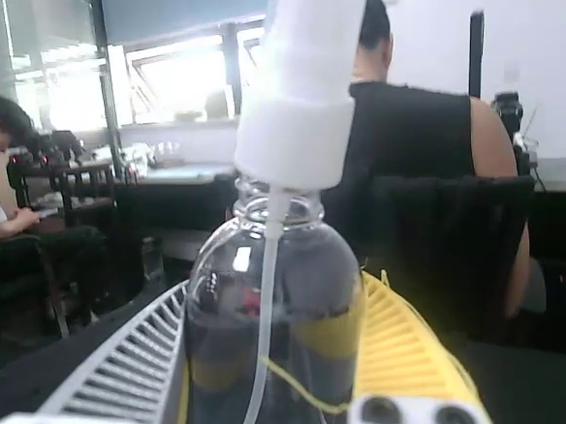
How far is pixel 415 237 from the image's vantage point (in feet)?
2.096

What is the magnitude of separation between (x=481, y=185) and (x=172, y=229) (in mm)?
1842

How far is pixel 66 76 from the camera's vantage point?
276.4 centimetres

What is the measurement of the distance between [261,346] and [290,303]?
0.011 metres

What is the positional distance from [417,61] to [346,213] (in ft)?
5.023

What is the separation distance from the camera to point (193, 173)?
2.199 metres

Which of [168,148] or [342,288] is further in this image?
[168,148]

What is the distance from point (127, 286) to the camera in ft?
6.797

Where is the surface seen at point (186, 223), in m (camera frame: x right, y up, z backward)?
(-0.485, -0.056, -2.196)

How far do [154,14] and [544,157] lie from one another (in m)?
2.234

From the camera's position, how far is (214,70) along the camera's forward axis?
250.9 cm

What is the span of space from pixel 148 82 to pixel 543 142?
2.172 m

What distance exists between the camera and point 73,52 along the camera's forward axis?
9.076 feet

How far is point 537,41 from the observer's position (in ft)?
5.516

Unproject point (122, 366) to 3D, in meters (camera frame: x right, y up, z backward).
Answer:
(-0.032, -0.031, -0.087)

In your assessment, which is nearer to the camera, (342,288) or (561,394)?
(342,288)

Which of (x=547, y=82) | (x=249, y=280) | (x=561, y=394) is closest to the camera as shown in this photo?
(x=249, y=280)

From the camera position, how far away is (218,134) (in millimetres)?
2502

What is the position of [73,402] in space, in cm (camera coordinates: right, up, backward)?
(-3.7, -3.3, -7.7)

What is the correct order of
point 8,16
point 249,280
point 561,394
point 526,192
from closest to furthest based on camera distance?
1. point 249,280
2. point 561,394
3. point 526,192
4. point 8,16

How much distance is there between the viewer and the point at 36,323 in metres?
1.862

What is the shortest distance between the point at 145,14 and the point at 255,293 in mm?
2978

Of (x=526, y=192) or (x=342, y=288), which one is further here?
(x=526, y=192)
